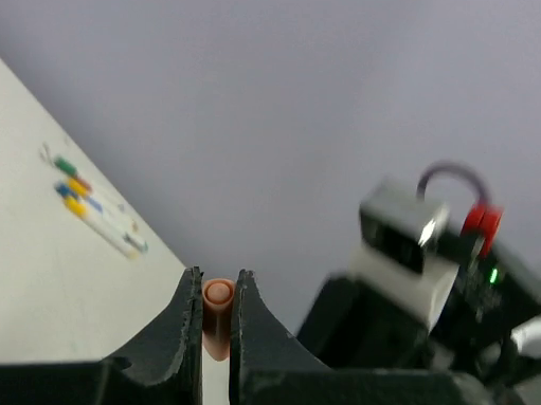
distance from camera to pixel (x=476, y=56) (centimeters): 61.8
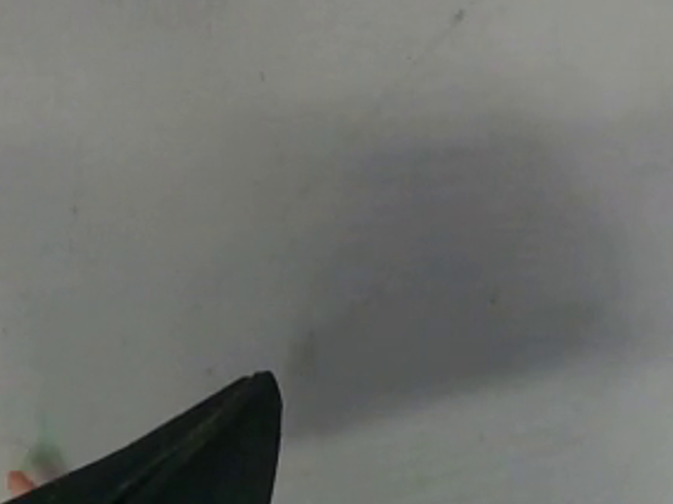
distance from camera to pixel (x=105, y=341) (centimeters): 16.0
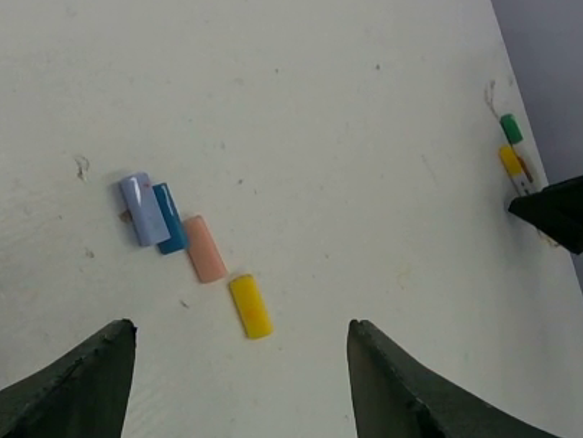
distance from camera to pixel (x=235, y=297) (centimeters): 27.2
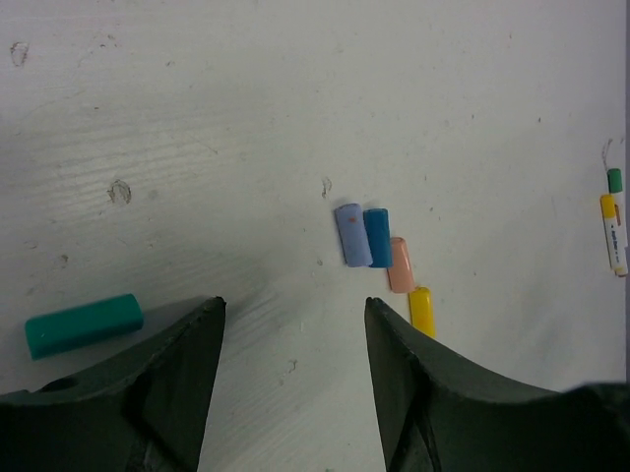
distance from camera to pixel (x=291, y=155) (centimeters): 16.9
